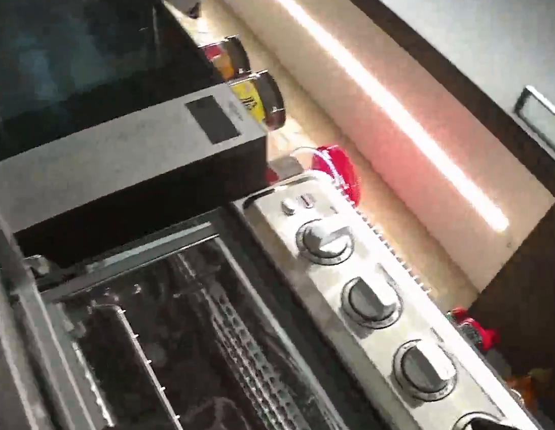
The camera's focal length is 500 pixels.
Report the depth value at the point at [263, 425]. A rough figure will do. 35 cm.
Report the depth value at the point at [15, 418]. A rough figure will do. 16 cm.
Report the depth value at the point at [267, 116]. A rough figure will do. 83 cm.
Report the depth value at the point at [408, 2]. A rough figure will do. 74 cm.
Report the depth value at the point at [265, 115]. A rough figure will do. 82 cm.
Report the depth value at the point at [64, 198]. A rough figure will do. 42 cm.
